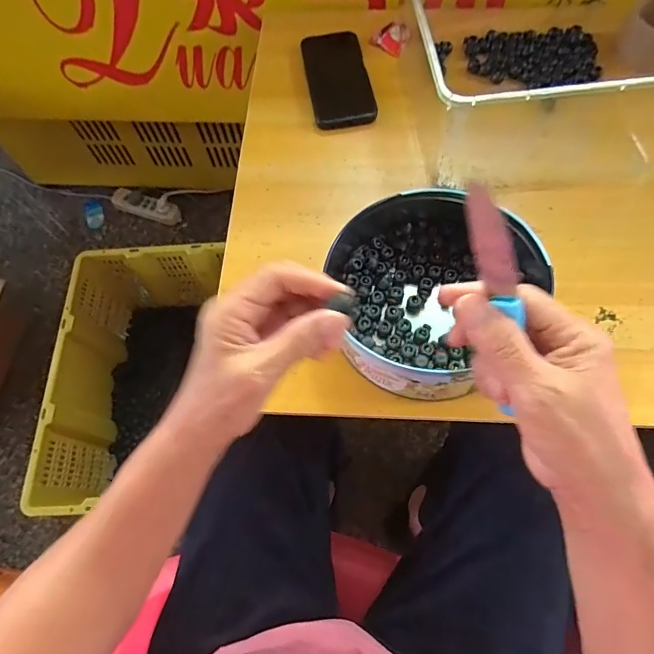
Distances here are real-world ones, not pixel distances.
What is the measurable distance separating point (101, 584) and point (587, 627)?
0.972 ft

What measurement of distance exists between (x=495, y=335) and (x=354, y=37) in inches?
21.33

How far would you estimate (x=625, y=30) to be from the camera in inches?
22.49

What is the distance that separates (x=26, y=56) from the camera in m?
1.197

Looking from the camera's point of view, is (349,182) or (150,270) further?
(150,270)

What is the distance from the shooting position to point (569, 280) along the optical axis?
1.487 ft

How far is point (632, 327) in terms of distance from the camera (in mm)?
425

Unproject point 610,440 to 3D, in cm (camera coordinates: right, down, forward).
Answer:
(14.2, 5.7, 21.7)

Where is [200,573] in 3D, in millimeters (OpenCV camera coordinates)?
(-126, 245, 430)

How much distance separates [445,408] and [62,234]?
1149 millimetres

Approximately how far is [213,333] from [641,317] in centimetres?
41.8

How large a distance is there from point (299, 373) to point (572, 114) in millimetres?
458

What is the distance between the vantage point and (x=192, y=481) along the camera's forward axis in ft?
0.933

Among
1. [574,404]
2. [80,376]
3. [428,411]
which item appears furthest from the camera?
[80,376]

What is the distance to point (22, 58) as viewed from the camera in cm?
119.3

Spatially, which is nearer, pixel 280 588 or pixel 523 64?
pixel 280 588

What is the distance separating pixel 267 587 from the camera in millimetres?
460

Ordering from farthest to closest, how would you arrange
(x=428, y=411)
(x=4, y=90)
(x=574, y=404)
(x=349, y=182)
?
(x=4, y=90) > (x=349, y=182) > (x=428, y=411) > (x=574, y=404)

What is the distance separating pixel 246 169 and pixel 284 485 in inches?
14.69

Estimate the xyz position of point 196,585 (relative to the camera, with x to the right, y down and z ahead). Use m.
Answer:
(-0.130, 0.256, 0.428)

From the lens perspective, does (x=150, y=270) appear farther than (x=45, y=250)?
No

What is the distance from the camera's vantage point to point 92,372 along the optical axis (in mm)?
831

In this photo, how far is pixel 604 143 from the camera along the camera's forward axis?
50.8 centimetres
